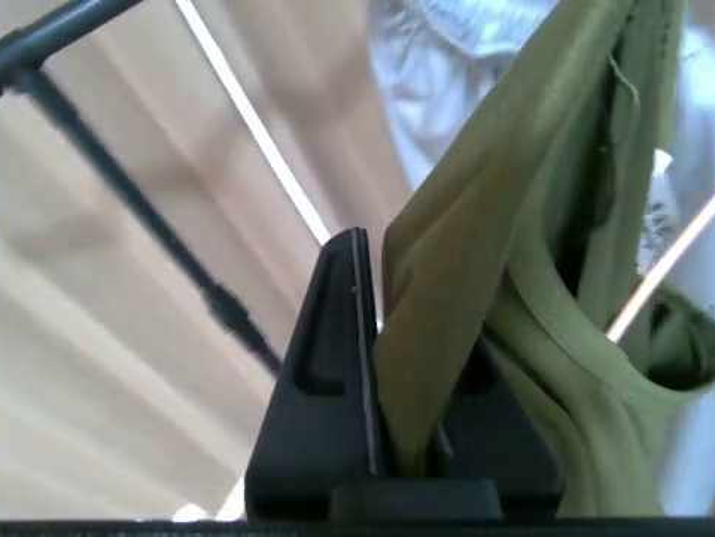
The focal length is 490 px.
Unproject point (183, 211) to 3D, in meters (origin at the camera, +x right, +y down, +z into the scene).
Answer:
(-0.245, -0.081, 0.676)

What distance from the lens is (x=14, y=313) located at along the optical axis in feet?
2.26

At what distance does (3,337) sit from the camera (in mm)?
709

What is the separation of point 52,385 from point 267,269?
416 mm

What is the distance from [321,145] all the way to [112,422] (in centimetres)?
64.6

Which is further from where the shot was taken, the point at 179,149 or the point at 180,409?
the point at 180,409

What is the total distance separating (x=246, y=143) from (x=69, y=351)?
0.45 metres

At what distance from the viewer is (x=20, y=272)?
25.78 inches

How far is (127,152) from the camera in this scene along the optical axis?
0.61 meters

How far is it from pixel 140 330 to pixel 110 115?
0.36m

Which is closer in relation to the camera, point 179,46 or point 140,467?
point 179,46

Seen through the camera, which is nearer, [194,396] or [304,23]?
[304,23]

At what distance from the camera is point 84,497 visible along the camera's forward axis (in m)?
0.99

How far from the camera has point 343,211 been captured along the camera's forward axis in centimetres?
79.1

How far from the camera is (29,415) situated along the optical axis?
81.1 centimetres

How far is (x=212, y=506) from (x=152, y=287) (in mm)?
711

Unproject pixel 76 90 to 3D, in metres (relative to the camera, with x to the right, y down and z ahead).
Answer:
(-0.326, -0.207, 0.548)

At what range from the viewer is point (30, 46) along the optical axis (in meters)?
0.33

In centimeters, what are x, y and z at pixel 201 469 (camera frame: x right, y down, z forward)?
(-34.8, 44.6, 106.6)

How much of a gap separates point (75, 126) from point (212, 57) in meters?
0.25

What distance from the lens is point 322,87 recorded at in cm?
64.9
